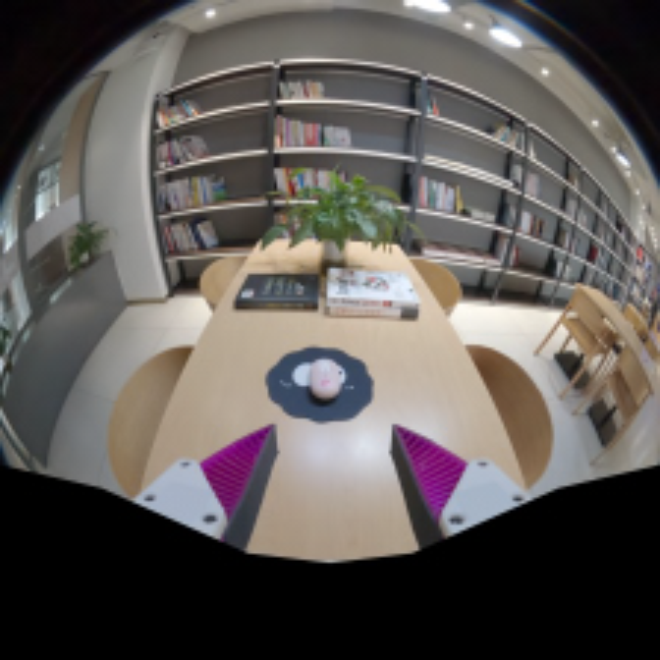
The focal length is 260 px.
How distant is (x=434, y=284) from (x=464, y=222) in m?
1.61

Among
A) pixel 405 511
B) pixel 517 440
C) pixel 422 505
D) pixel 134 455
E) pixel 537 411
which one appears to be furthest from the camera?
pixel 517 440

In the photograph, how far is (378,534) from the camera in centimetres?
28.1

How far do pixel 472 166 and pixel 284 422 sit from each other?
2.55 m

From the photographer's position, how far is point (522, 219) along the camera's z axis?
1.86m

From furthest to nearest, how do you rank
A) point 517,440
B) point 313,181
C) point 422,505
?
1. point 313,181
2. point 517,440
3. point 422,505

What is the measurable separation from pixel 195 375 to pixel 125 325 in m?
2.18

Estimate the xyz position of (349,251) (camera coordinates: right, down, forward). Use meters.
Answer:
(0.084, -0.349, 1.130)

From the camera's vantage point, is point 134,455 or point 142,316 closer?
point 134,455

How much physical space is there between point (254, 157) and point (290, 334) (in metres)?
1.96

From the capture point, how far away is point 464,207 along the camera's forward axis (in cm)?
195.3

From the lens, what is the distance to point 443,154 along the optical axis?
1721mm

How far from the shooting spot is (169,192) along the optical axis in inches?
67.83

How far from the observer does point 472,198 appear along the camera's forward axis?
1961 millimetres

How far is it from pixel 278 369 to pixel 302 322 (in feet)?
0.60

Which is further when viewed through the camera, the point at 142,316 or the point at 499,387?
the point at 142,316

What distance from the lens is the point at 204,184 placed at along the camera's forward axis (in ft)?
5.71

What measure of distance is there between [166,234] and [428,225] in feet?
8.29

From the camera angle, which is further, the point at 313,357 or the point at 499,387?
the point at 499,387

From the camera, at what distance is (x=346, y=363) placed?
56.9cm

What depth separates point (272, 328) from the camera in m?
0.66

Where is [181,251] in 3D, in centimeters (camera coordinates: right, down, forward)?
(-142.9, -73.9, 209.0)

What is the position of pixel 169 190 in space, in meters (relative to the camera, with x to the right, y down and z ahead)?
(-1.442, -1.245, 1.705)
